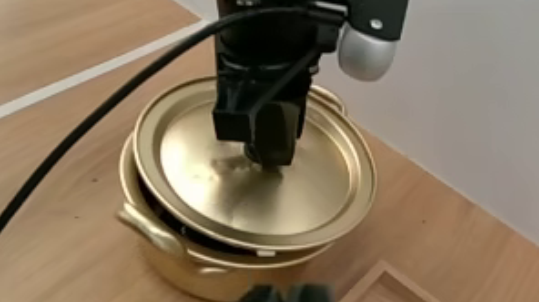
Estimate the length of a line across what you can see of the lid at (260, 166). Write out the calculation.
Physical size ≈ 16.8 cm
Edge pixels: (135, 148), (376, 184)
Apparent size = √((376 − 135)² + (184 − 148)²) = 244 px
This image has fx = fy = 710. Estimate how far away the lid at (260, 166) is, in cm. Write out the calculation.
Distance = focal length × physical size ÷ apparent size = 710 × 16.8 ÷ 244 = 48.9 cm
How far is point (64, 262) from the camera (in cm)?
48.4
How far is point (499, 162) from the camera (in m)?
0.628
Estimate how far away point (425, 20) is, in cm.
61.1
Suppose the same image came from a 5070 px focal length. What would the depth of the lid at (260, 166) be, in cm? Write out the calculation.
Distance = focal length × physical size ÷ apparent size = 5070 × 16.8 ÷ 244 = 349.1 cm
